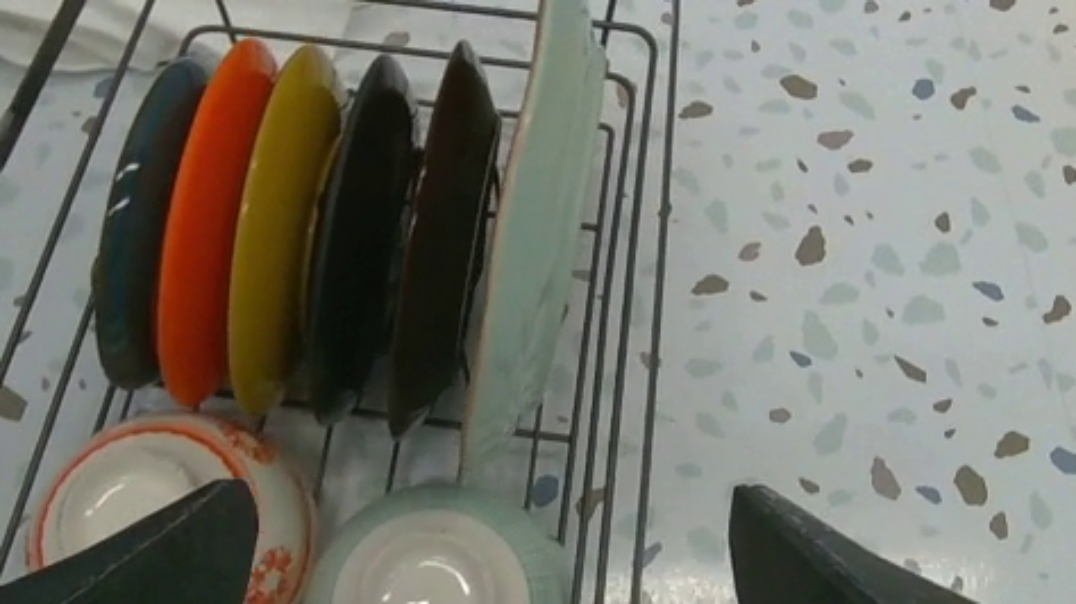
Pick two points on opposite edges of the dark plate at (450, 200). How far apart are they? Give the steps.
True span ≈ 13.8 cm
Edge pixels: (417, 424), (471, 48)
Span in pixels = √((471 - 417)² + (424 - 48)²) = 380 px
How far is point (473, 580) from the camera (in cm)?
31.3
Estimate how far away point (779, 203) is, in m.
0.464
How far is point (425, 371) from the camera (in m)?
0.304
